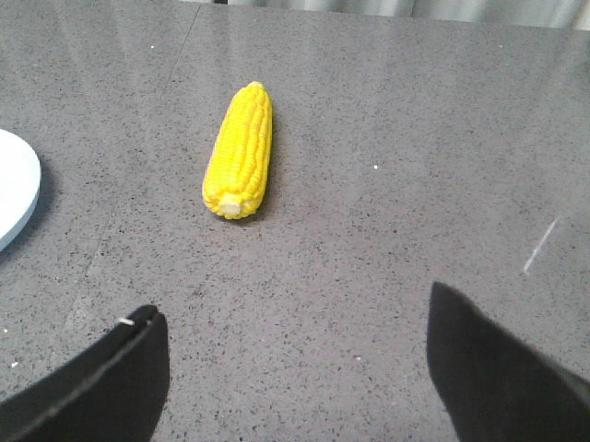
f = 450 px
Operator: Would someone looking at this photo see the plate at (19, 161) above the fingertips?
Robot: yes
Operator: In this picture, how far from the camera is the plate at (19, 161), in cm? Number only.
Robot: 39.7
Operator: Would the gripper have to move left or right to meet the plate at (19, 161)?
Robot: left
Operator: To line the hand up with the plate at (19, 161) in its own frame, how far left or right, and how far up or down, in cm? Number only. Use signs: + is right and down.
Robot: -24.1, 2.9
